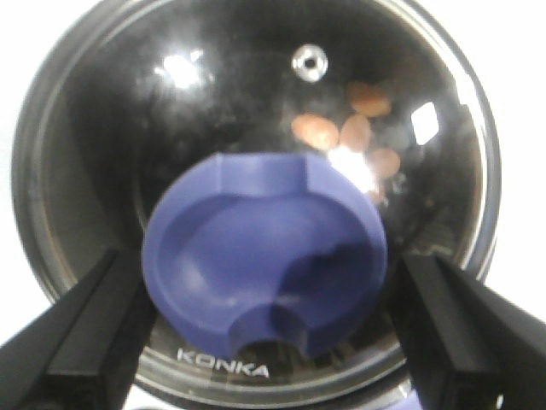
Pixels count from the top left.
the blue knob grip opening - 5.9 centimetres
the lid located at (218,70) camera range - 21.8 centimetres
